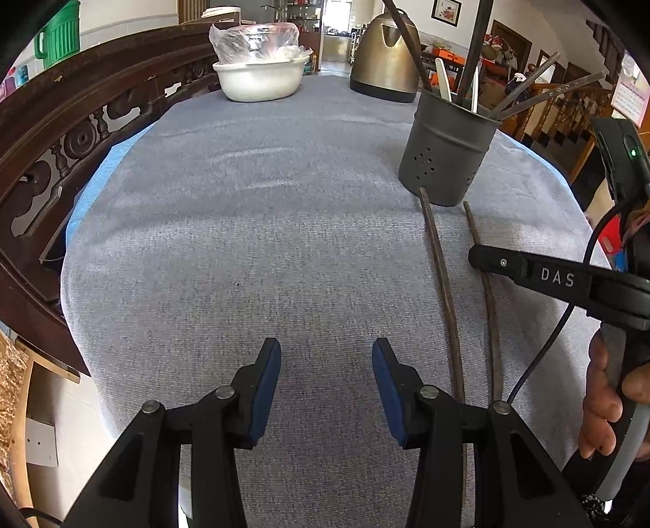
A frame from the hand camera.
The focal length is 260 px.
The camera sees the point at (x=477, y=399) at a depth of 0.116 metres.
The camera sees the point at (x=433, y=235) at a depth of 0.189 metres.
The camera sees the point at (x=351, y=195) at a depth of 0.212 metres.
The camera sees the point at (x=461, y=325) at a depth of 0.146 metres.
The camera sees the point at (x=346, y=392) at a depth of 0.118 metres.
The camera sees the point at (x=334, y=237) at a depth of 0.181 metres.
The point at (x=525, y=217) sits 0.238 metres from the camera.
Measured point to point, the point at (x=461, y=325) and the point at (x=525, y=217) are 0.209 metres apart.
